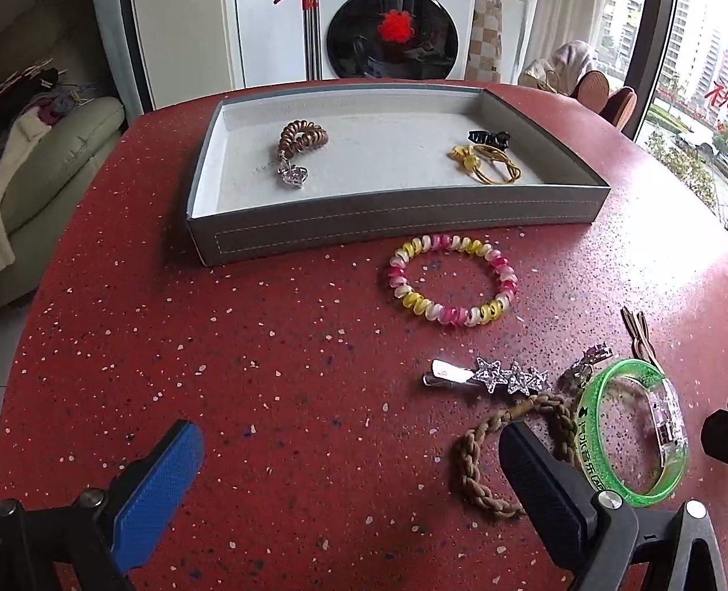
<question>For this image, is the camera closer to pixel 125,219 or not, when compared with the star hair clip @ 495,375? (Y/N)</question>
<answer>N</answer>
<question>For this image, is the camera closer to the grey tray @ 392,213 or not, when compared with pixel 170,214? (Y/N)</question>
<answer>Y</answer>
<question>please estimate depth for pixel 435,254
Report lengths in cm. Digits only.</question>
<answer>20.3</answer>
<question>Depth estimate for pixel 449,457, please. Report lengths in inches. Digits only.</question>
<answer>5.1</answer>
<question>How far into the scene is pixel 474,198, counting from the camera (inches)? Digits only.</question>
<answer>7.7</answer>
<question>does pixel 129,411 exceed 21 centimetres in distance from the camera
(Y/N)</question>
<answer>N</answer>
